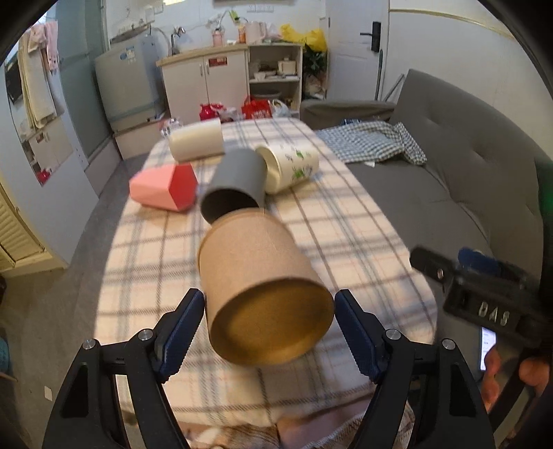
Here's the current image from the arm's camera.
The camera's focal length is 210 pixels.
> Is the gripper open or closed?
Closed around an object
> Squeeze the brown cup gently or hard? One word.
Gently
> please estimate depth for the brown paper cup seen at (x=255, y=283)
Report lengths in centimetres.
9.6
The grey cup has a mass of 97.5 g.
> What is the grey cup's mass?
97.5 g
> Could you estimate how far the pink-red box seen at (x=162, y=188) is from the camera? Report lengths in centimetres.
23.9
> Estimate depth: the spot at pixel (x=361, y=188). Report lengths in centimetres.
31.2
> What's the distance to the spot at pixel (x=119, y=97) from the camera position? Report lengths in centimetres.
112.5
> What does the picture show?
A black gripper holds a brown cup over a table with a checked cloth, with other cups and a pink-red block nearby and a grey sofa alongside.
